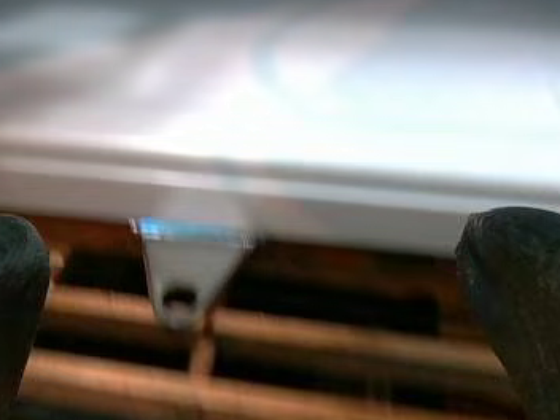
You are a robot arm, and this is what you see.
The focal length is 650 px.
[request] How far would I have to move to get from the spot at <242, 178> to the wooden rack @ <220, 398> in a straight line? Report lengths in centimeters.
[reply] 7.3
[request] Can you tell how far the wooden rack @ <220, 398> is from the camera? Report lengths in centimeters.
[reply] 20.2
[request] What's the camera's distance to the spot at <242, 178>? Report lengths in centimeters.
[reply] 22.6
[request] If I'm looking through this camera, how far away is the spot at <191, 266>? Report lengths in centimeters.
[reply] 22.9
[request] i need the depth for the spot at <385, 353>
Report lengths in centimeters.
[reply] 21.9
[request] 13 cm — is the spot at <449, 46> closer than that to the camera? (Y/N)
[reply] N
